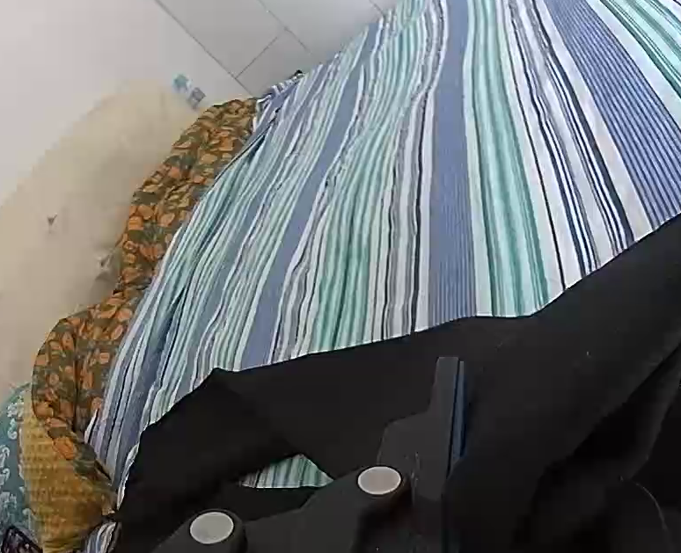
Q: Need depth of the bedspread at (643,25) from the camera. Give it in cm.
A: 45.8 centimetres
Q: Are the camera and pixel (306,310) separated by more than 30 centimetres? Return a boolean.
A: True
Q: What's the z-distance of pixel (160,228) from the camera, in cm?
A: 135.5 centimetres
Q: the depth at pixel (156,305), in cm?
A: 110.6 centimetres
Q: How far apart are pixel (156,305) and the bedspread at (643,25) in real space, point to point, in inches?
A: 39.7 inches
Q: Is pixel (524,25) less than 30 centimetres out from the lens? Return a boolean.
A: False
